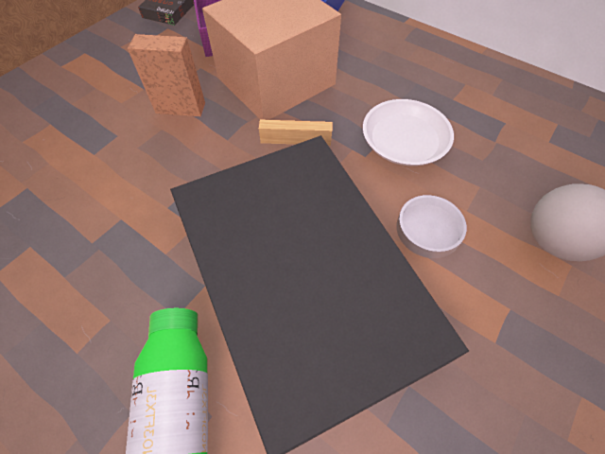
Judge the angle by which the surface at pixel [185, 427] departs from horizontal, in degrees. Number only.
41
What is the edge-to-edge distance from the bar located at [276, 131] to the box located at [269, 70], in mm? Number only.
15
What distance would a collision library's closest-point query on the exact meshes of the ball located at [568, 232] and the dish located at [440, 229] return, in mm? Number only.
47
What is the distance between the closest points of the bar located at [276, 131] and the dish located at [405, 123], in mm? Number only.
29
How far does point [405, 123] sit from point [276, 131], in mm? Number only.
126
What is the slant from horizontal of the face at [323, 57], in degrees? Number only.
90
